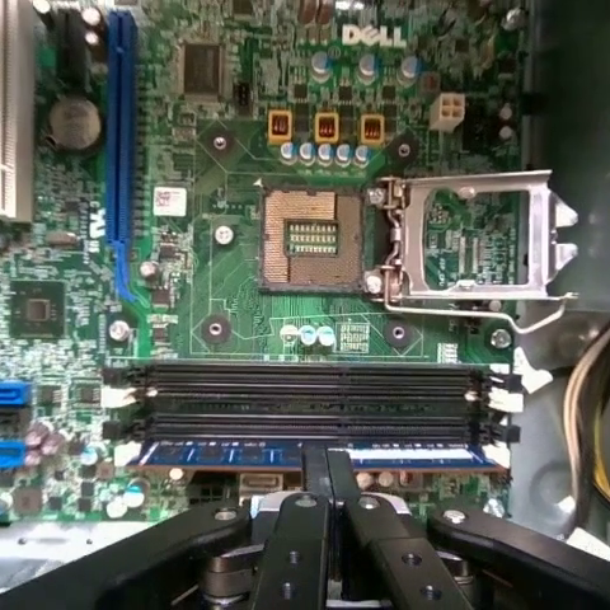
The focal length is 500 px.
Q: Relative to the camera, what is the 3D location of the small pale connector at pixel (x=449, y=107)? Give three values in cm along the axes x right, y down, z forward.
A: 6.2, -7.9, 19.4
